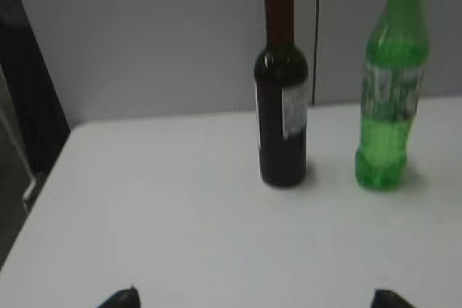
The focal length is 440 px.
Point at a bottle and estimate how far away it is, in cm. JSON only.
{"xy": [397, 50], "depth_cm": 45.4}
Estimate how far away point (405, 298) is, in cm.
44.5
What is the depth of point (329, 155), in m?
0.65
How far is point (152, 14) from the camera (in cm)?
63.4
